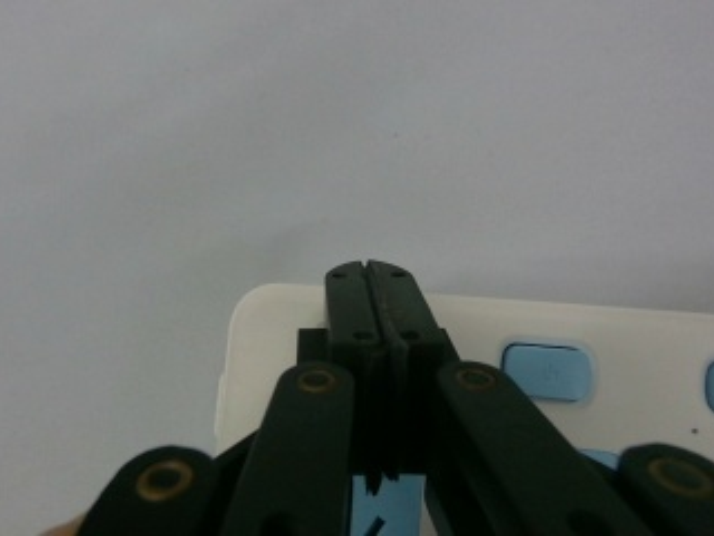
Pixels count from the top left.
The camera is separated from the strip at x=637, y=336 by 11.0 centimetres.
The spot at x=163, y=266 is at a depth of 15.4 centimetres.
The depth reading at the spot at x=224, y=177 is 15.7 centimetres.
